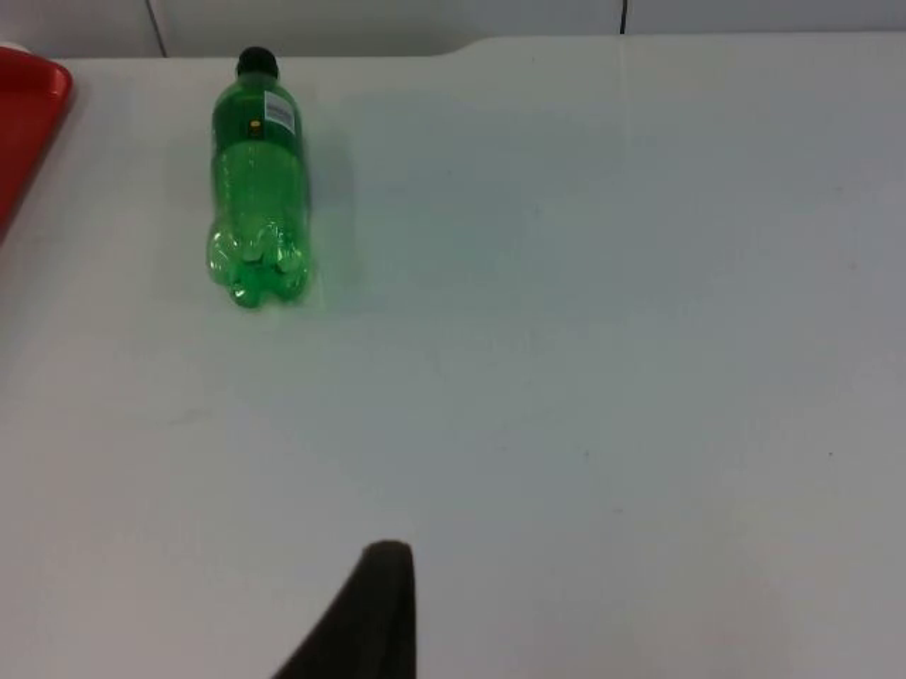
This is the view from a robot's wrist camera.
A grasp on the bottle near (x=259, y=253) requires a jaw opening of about 60 millimeters.
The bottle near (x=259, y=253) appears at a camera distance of 514 millimeters.
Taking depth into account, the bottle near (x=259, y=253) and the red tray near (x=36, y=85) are 328 millimeters apart.
